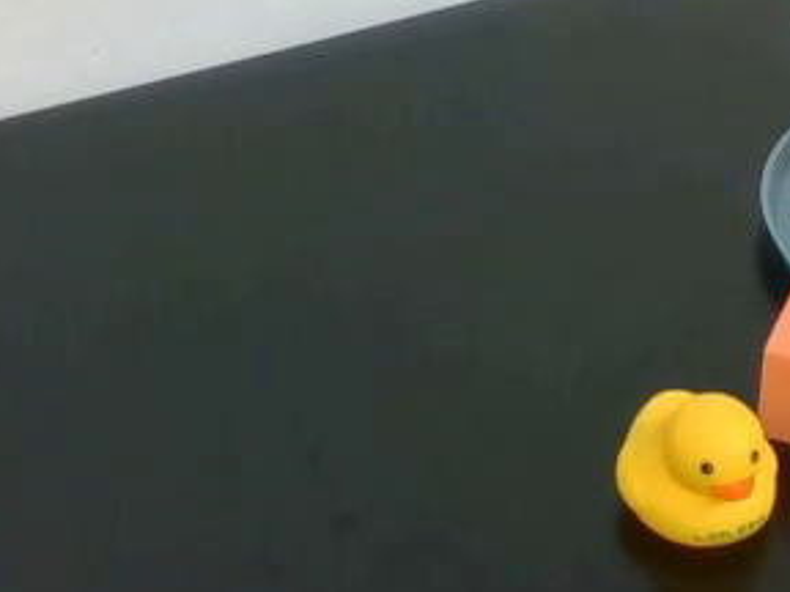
[request] will need to grip the yellow duck, how wide is it
Roughly is fine.
[reply] Roughly 46 mm
[request] Tell me how far into the scene the yellow duck sits, measured from the camera. Roughly is fine.
[reply] Roughly 477 mm
